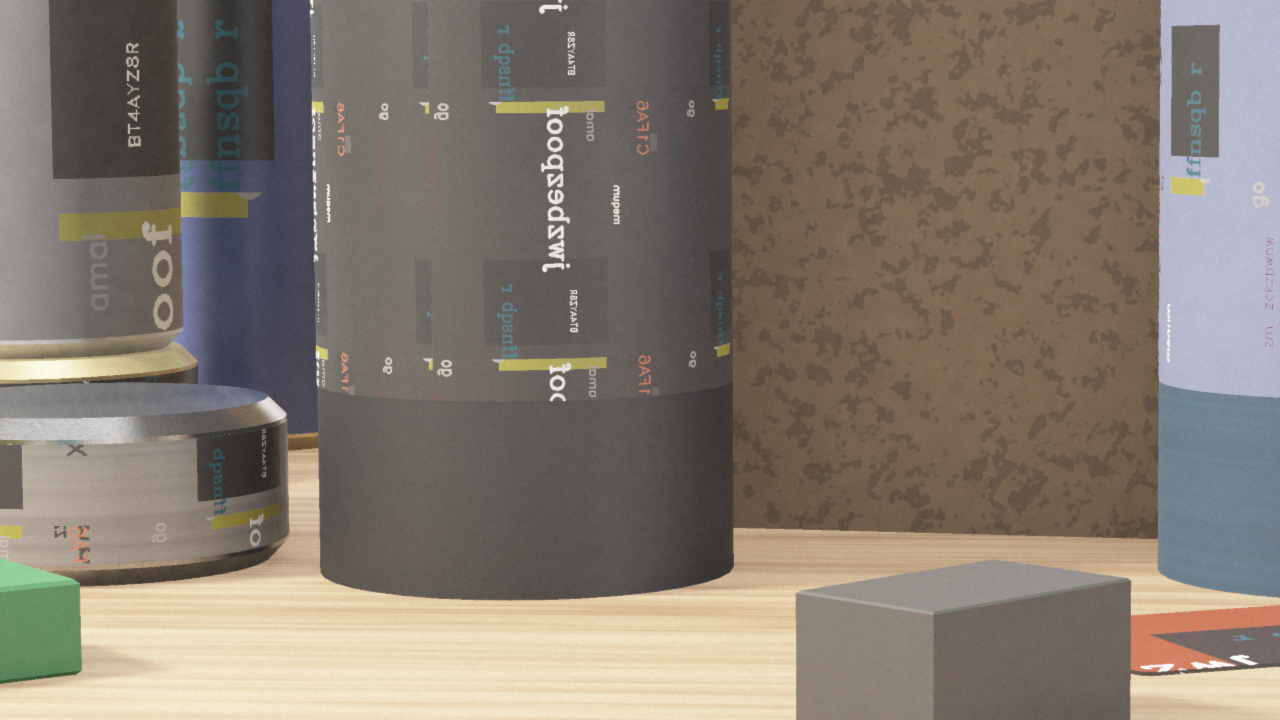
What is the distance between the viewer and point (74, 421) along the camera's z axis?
0.677m

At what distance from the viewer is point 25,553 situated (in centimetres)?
67.6

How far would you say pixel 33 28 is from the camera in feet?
2.643

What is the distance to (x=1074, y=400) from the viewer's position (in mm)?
738

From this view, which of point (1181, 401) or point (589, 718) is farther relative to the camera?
point (1181, 401)

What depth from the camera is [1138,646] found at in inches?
23.48

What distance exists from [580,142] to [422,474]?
7.4cm

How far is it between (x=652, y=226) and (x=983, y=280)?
11.0 cm

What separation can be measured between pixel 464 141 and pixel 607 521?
0.267ft

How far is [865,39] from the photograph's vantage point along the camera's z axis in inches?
29.20

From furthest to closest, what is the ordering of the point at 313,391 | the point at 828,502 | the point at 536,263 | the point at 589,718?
the point at 313,391 → the point at 828,502 → the point at 536,263 → the point at 589,718

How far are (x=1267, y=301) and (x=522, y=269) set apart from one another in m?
0.147

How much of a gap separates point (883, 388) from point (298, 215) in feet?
0.742

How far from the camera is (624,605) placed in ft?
2.137

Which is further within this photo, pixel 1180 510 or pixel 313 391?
pixel 313 391

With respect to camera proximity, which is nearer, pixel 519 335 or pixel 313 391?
pixel 519 335

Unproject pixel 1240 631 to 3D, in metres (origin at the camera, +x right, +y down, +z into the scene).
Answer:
(0.112, 0.050, 0.611)

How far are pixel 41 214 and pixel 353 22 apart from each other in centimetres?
17.6

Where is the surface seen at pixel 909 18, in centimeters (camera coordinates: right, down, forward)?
(6.1, -7.7, 73.9)

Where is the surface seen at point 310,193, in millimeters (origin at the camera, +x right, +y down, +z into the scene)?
(-91, -46, 913)

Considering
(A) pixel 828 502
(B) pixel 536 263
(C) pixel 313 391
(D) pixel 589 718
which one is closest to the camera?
(D) pixel 589 718

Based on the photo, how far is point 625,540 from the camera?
2.173 feet

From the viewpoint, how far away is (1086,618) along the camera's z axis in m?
0.520
